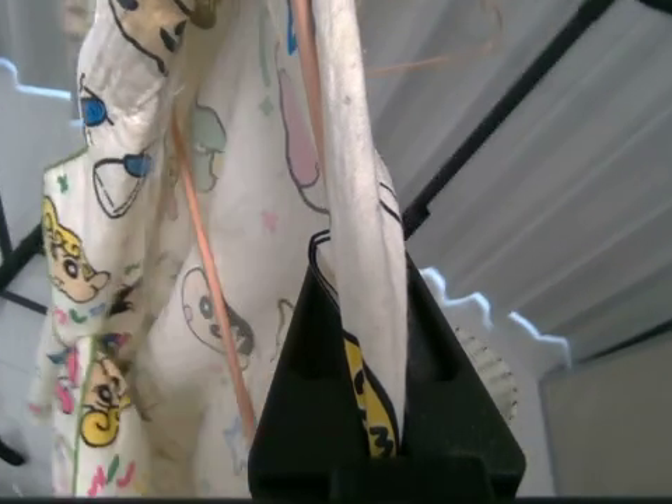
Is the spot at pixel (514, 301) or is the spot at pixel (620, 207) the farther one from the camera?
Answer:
the spot at pixel (514, 301)
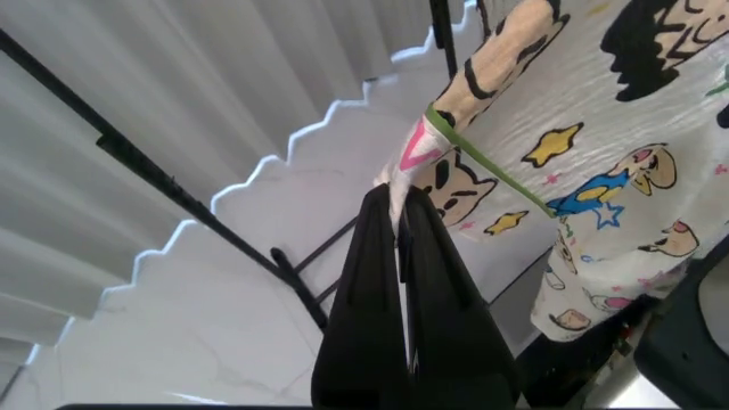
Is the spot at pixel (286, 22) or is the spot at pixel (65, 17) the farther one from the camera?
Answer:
the spot at pixel (286, 22)
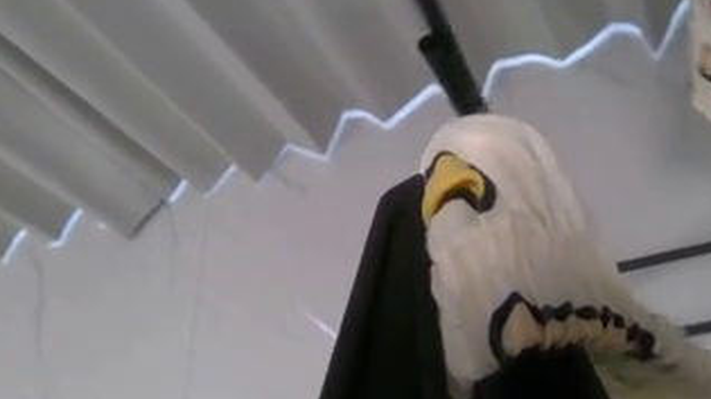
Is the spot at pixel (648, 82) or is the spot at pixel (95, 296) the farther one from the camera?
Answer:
the spot at pixel (95, 296)
